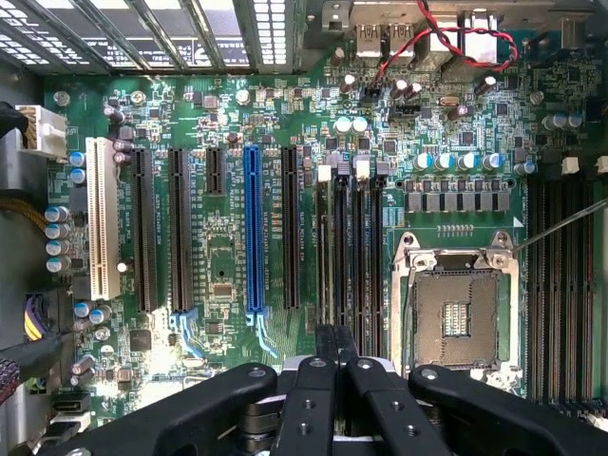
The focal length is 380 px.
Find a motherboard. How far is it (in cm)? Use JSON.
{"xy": [250, 211], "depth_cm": 20.7}
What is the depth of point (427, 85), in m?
0.215
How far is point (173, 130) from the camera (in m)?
0.211
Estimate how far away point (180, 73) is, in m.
0.210
